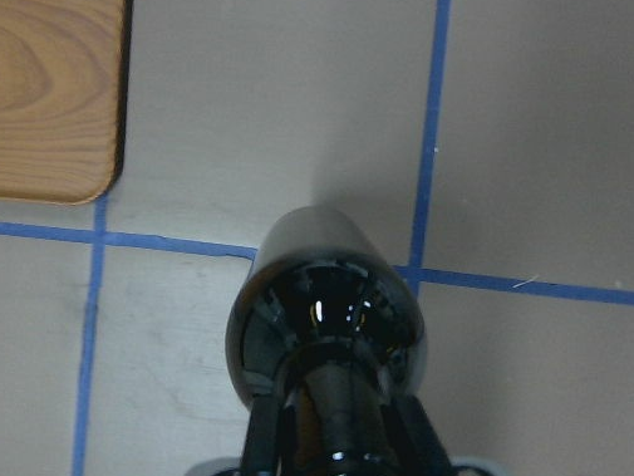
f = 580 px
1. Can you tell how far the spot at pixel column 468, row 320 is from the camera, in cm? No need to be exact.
43 centimeters, roughly.
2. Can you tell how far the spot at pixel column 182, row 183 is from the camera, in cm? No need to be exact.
44 centimeters, roughly.
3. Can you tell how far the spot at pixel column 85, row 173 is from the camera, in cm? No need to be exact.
44 centimeters, roughly.
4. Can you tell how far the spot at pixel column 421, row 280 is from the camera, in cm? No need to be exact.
43 centimeters, roughly.
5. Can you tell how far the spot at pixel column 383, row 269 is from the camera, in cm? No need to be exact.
20 centimeters, roughly.
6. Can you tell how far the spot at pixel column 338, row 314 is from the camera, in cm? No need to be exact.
19 centimeters, roughly.
